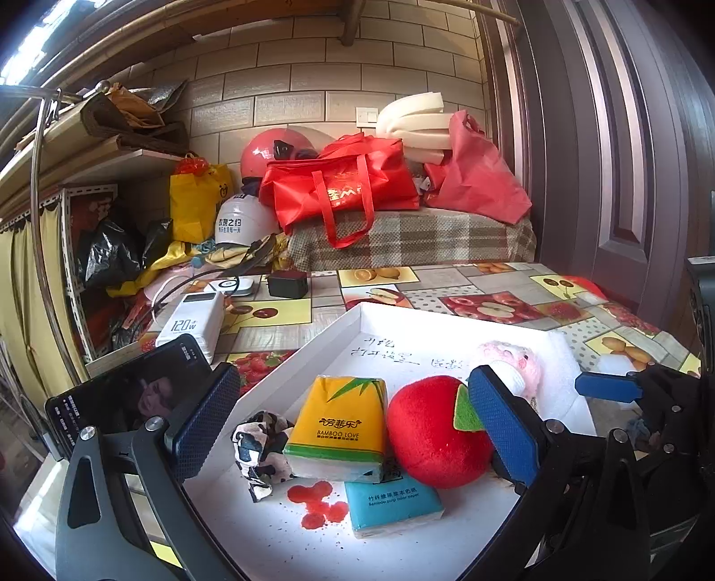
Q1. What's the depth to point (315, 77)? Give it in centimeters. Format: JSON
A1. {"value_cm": 80.8}

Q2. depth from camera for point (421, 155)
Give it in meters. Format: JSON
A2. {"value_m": 0.760}

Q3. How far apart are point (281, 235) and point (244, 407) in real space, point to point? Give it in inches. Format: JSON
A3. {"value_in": 26.8}

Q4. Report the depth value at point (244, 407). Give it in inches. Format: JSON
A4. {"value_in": 6.8}

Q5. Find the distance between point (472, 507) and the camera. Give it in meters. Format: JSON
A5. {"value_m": 0.122}

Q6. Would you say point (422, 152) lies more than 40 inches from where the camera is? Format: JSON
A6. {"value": false}

